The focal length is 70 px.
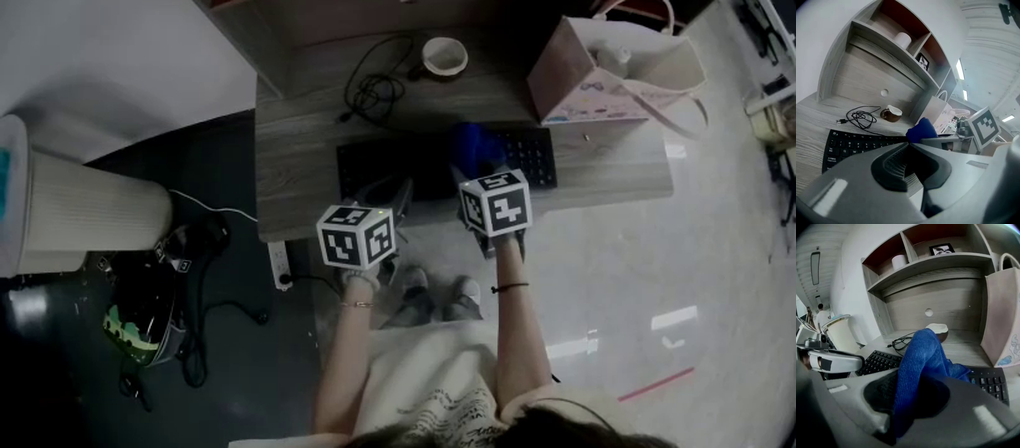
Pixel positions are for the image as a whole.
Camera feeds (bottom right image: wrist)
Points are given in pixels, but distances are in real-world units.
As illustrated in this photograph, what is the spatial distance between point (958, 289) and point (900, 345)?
41.4 centimetres

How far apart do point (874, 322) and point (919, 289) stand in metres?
0.643

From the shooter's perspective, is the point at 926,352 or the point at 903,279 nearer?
the point at 926,352

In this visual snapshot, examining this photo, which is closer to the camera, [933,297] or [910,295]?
[933,297]

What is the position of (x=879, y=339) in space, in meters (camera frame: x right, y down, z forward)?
(-0.212, 0.024, 0.465)

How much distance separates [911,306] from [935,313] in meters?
0.156

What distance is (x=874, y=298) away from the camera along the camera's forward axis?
0.381 m

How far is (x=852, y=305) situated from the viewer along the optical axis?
0.834 meters

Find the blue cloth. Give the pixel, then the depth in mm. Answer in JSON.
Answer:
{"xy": [920, 355], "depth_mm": 80}

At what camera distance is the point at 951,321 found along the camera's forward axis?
13.23 inches

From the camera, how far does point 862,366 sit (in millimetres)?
109

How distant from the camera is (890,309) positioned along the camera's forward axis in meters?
0.483

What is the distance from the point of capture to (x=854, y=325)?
1128 millimetres

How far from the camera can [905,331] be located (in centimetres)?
49.3

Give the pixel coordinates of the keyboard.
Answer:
(990,382)

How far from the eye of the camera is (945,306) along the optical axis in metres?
0.316

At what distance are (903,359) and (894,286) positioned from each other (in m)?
0.454

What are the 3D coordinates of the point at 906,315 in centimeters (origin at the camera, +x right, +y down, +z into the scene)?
(-1.4, -14.8, 45.5)

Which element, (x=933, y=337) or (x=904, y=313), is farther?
(x=904, y=313)
